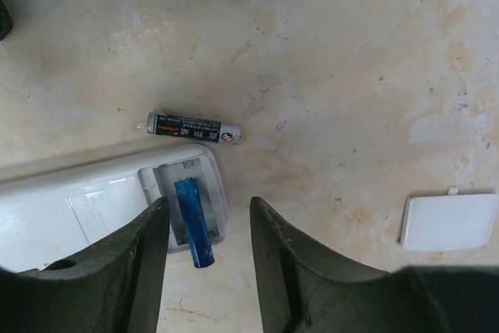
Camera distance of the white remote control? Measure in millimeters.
145 millimetres
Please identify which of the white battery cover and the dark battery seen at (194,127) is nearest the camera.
The dark battery
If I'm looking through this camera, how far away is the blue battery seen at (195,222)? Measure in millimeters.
147 millimetres
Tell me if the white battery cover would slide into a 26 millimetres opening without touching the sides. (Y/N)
N
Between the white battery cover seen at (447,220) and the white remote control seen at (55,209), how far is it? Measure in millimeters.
203 millimetres
